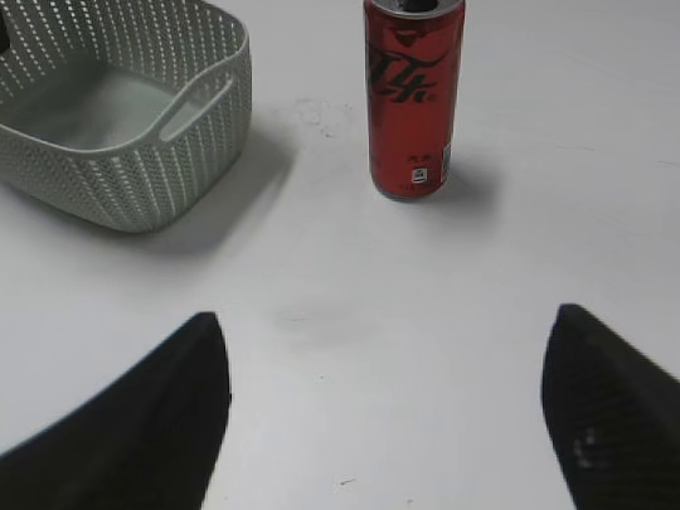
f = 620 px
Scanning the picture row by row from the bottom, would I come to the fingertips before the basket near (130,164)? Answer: Yep.
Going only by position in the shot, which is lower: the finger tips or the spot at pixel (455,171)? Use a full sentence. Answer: The finger tips are lower in the shot.
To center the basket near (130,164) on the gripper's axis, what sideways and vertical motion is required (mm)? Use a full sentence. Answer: The alignment correction needed for the basket near (130,164) in the gripper's own frame is 141 mm left and 37 mm down.
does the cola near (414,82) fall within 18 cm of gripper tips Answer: Nope
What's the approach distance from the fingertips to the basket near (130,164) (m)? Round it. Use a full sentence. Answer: In the pointing direction, the distance still to close between the jaws and the basket near (130,164) is 0.24 m.
